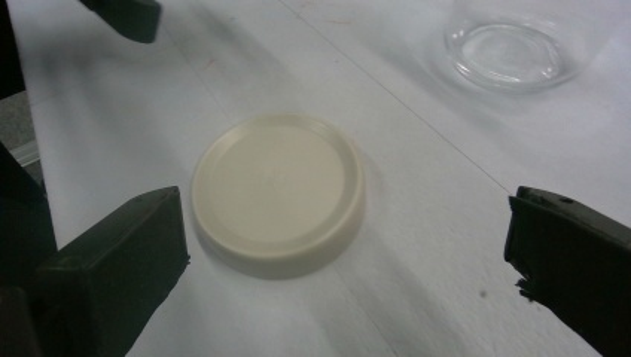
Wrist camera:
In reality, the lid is 7.8 centimeters wide.
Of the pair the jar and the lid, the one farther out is the jar.
